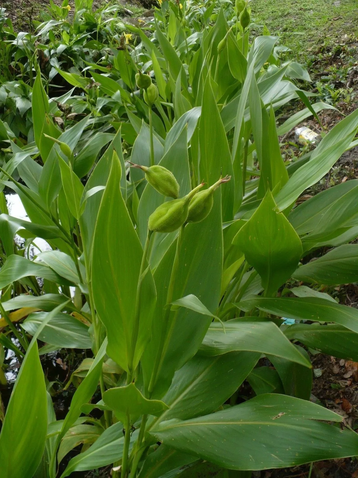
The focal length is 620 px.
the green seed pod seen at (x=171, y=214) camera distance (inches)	25.0
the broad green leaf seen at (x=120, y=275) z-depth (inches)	29.7
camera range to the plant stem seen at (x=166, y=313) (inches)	30.6
